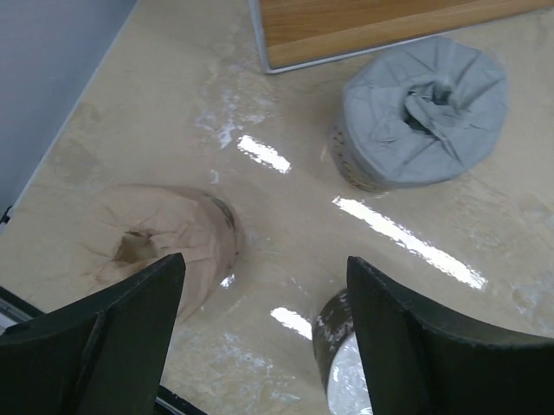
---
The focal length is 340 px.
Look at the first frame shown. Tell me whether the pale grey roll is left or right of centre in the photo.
right

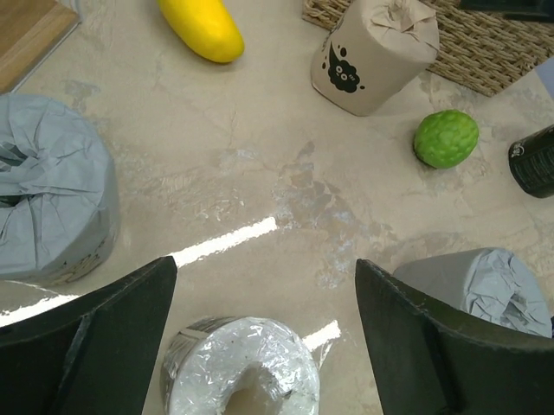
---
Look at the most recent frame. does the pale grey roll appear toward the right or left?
left

